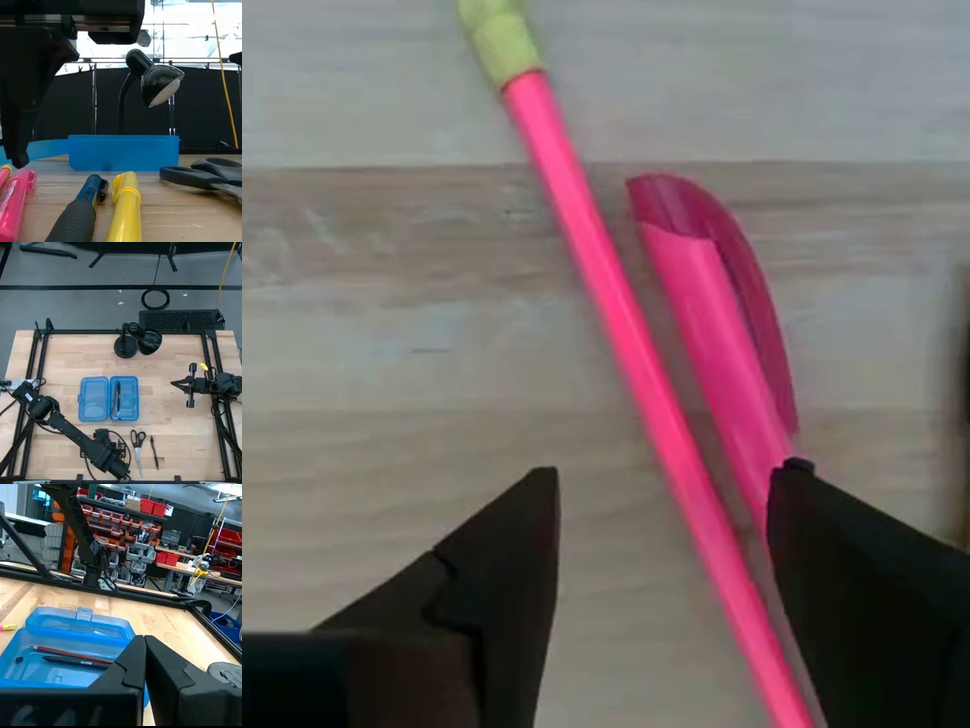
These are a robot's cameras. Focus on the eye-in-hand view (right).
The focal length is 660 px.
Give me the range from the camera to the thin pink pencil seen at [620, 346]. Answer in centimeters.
Roughly 12.8 cm.
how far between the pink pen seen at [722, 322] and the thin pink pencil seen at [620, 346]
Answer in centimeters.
It comes to 2.0 cm.
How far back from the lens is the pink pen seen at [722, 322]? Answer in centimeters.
About 12.3 cm from the camera.
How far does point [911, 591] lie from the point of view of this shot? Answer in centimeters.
Looks like 6.5 cm.
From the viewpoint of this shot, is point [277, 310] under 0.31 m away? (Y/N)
Y
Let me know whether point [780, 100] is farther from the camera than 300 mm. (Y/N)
N
